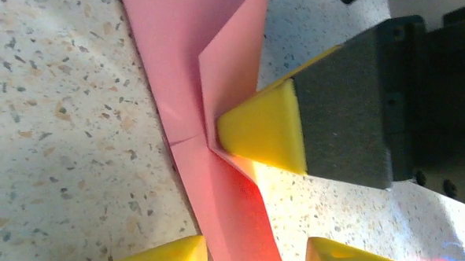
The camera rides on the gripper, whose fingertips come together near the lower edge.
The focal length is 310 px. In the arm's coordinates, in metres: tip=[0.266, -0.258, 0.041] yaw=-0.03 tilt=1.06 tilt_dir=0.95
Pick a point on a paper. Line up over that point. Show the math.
Paper: at (194, 5)
Spot straight below the gripper: (194, 252)
Error right in the image ≈ -0.011 m
Error up in the image ≈ 0.109 m
Image right, in the arm's axes = (cos(yaw), sin(yaw)) = (cos(-0.03), sin(-0.03)) = (1.000, -0.030)
Image up, in the arm's axes = (-sin(yaw), cos(yaw)) = (0.030, 1.000)
Move = error right × image right + error up × image up = -0.011 × (1.000, -0.030) + 0.109 × (0.030, 1.000) = (-0.008, 0.109) m
Goal = tip + move = (0.266, -0.258) + (-0.008, 0.109) = (0.258, -0.149) m
Distance to move = √((-0.008)² + 0.109²) = 0.109 m
Lined up to begin with (within 0.02 m)? 0.109 ≥ 0.02, so no
